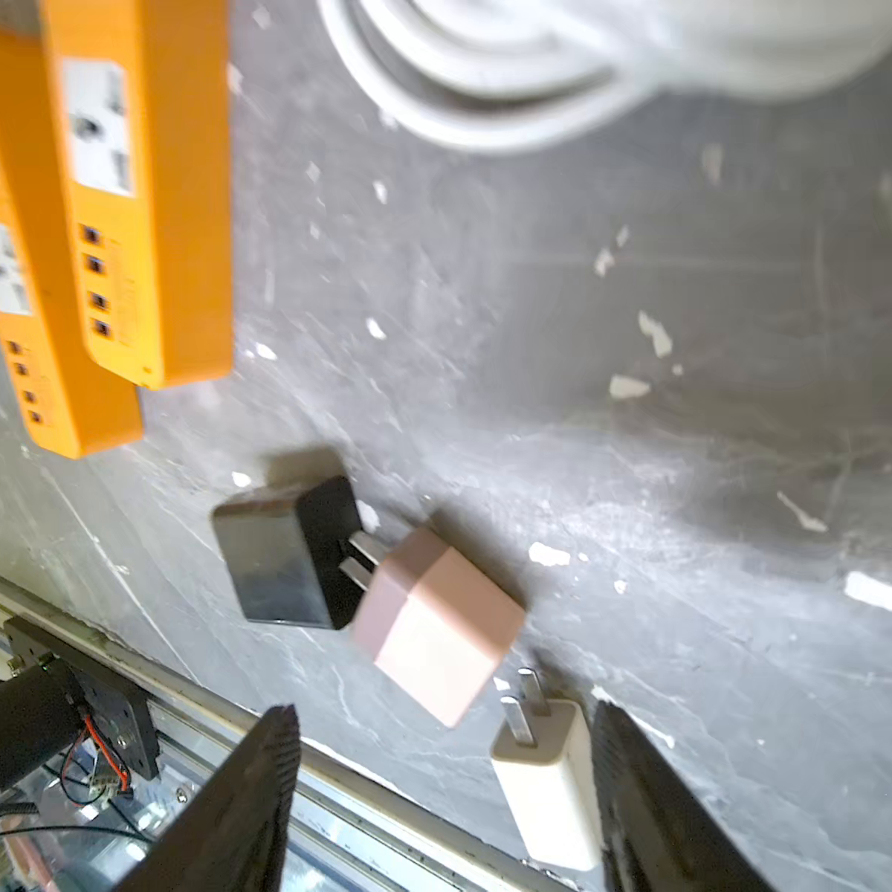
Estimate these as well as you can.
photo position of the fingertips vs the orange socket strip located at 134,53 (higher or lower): lower
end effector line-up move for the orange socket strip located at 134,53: 0.08 m left and 0.12 m up
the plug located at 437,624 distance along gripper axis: 0.05 m
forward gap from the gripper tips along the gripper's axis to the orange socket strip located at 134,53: 0.10 m
